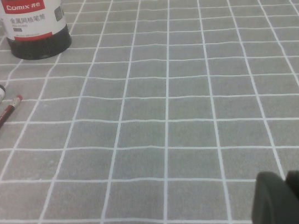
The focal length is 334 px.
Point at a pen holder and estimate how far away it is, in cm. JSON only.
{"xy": [32, 28], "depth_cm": 41.2}
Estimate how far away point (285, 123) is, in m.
0.317
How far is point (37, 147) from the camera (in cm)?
31.7
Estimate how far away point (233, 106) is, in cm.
34.1
